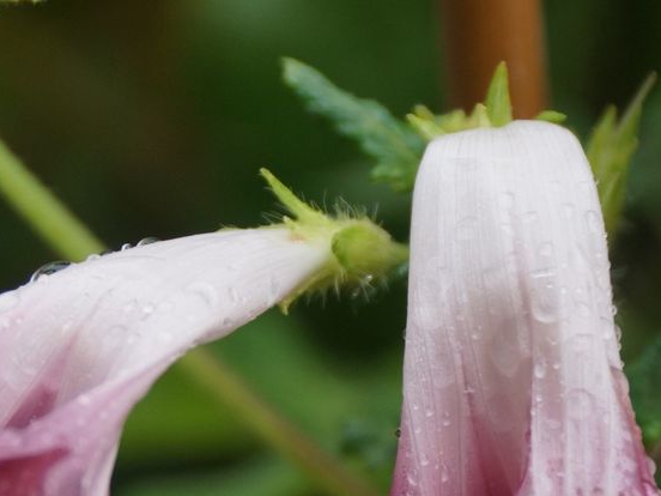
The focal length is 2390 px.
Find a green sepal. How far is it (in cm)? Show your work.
Position in the image: (616, 152)
Endpoints: (608, 234), (649, 73)
Size in the image = sqrt((649 - 608)^2 + (234 - 73)^2) = 166 px
Real size: about 1.0 cm
Depth = focal length * real size / size in the image = 2390 * 1.0 / 166 = 14.4 cm
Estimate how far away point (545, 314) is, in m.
0.13
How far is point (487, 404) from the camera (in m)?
0.13
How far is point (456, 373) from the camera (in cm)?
13.2
